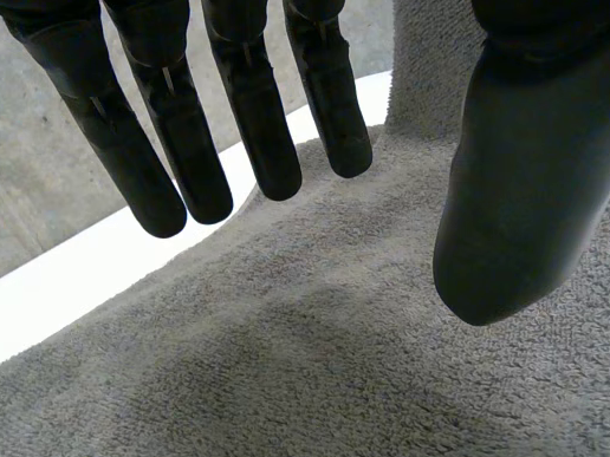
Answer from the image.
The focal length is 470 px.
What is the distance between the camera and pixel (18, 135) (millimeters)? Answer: around 604mm
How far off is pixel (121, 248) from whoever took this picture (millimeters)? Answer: around 517mm
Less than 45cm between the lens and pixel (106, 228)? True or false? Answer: false
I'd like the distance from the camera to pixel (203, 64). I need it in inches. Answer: around 29.8in
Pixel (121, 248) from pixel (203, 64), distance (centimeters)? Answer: around 37.6cm
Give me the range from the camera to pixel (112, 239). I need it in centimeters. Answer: around 56.2cm
